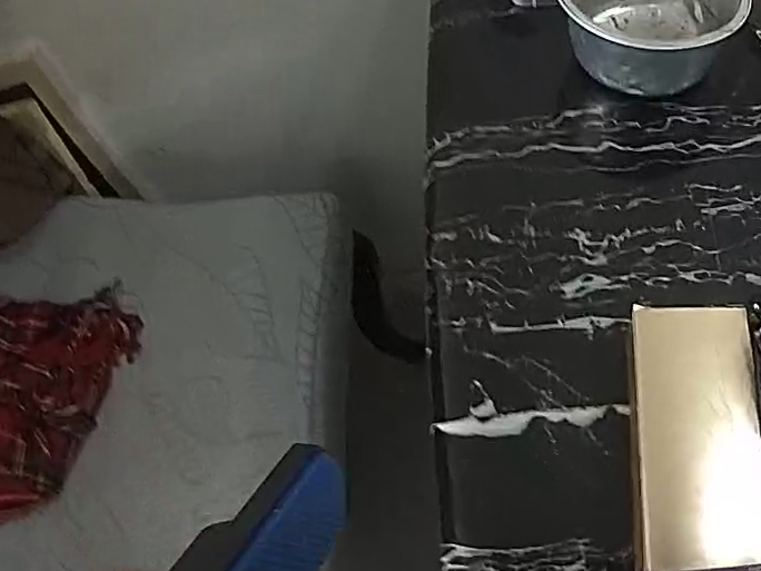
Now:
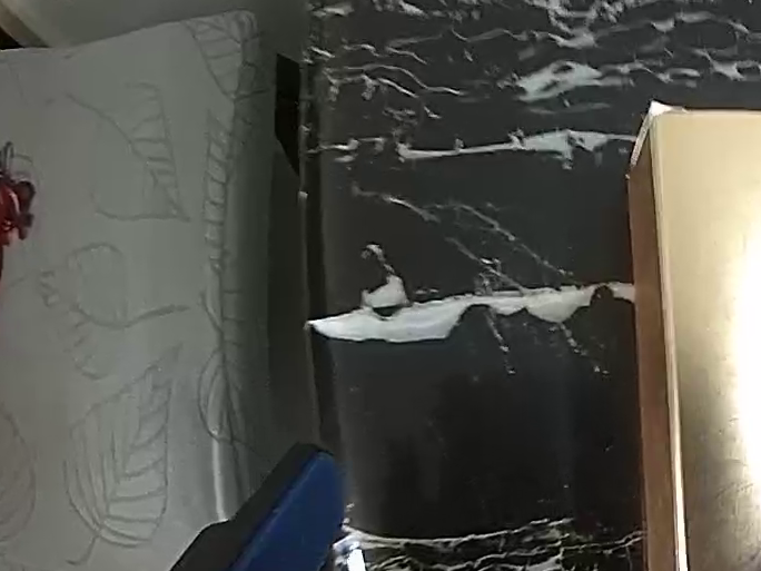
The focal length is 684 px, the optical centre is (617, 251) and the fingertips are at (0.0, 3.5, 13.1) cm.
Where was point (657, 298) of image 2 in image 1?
[636, 415]
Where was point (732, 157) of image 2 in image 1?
[677, 334]
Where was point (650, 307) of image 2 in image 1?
[634, 420]
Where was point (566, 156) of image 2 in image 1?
[590, 332]
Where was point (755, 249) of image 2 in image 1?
[688, 387]
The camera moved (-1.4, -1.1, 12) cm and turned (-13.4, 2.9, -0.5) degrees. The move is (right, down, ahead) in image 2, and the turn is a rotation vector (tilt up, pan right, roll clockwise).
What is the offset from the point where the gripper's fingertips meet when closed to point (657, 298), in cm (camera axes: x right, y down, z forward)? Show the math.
Same point in image 1: (636, 415)
Lens distortion: small
Corrected for the turn = (636, 415) rotated by (13.4, -2.9, 0.5) degrees = (600, 252)
Shift in x = 600 - 657 = -57 px
Pixels from centre = 600 - 617 = -17 px
Depth = (focal length · move right - pixels from centre · move ahead) / shift = (684 · (-1.4) - (-17) · 12) / (-57) = (-957.6 - (-204)) / (-57) = -753.6 / (-57) = 13.2 cm
Right of the camera = (x - centre x) · depth / focal length = (657 - 617) · 13.2 / 684 = 0.8 cm
Down from the camera = (y - centre y) · depth / focal length = (298 - 251) · 13.2 / 684 = 0.9 cm
Offset = (right, down, depth) - fingertips = (0.8, 0.9, 13.2) - (0.0, 3.5, 13.1) = (0.8, -2.6, 0.1) cm
Between the fingers? no
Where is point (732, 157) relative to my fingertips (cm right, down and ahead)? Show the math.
Same point in image 1: (677, 334)
Lens distortion: small
Corrected for the turn = (677, 334) rotated by (13.4, -2.9, 0.5) degrees = (642, 174)
Shift in x = 642 - 732 = -90 px
Pixels from centre = 642 - 617 = 25 px
Depth = (focal length · move right - pixels from centre · move ahead) / shift = (684 · (-1.4) - 25 · 12) / (-90) = (-957.6 - 300) / (-90) = -1257.6 / (-90) = 14.0 cm
Right of the camera = (x - centre x) · depth / focal length = (732 - 617) · 14.0 / 684 = 2.4 cm
Down from the camera = (y - centre y) · depth / focal length = (157 - 251) · 14.0 / 684 = -1.9 cm
Offset = (right, down, depth) - fingertips = (2.4, -1.9, 14.0) - (0.0, 3.5, 13.1) = (2.4, -5.4, 0.9) cm
Between the fingers? no
